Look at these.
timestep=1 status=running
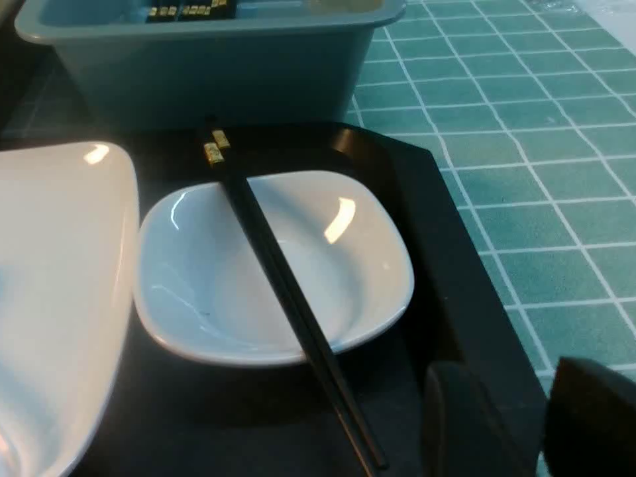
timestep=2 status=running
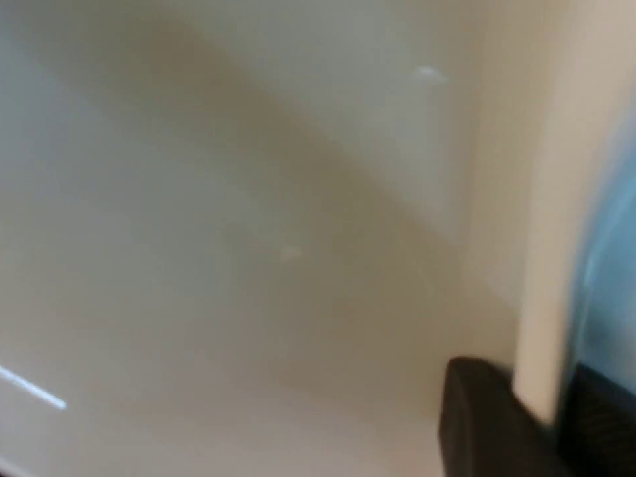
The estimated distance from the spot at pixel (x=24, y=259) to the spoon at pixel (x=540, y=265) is 0.103m.
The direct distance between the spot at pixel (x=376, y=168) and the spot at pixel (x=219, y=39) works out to 0.038m.
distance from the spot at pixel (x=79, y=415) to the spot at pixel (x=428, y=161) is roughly 0.094m
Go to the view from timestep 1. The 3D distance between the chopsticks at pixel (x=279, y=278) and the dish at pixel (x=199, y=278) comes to 0.055m.
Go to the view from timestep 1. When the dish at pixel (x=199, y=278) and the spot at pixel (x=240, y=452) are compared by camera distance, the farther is the dish at pixel (x=199, y=278).
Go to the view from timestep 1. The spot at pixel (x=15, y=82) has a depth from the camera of 0.436m.
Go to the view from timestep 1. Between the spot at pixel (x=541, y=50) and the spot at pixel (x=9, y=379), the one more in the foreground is the spot at pixel (x=9, y=379).
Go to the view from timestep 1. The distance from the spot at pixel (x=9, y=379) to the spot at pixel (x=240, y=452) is 0.105m.
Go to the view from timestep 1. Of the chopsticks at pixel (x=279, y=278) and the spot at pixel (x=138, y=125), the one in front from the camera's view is the chopsticks at pixel (x=279, y=278).
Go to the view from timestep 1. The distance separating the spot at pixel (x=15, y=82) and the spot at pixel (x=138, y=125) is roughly 0.115m.
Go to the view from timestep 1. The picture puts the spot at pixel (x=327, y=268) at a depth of 0.308m.
